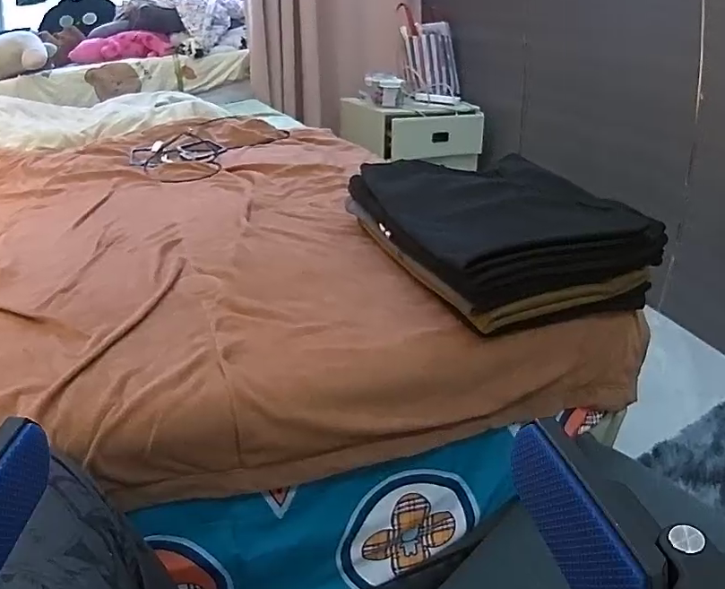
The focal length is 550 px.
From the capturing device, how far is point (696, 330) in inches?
59.32

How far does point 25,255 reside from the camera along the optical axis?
657 mm

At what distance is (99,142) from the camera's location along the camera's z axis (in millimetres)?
1147

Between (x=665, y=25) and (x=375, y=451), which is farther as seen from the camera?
(x=665, y=25)

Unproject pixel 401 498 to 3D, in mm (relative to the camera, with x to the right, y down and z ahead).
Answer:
(47, 220, 584)

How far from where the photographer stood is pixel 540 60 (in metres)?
1.821

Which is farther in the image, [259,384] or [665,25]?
[665,25]

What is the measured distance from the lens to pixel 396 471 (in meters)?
0.573

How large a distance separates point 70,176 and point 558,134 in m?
1.567

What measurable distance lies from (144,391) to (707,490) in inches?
39.61

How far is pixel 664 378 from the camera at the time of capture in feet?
4.173

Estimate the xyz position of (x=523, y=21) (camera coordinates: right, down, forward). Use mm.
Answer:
(615, -975, 1833)

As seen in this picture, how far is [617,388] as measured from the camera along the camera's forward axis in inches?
27.47

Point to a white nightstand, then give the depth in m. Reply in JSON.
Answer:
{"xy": [412, 123], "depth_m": 2.098}

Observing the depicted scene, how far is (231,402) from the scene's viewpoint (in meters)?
0.469

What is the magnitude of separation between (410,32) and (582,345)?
199.5 centimetres

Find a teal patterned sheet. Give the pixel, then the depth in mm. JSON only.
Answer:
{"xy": [315, 535], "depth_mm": 550}

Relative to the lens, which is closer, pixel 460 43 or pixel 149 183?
pixel 149 183

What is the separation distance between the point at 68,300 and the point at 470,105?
1960 mm
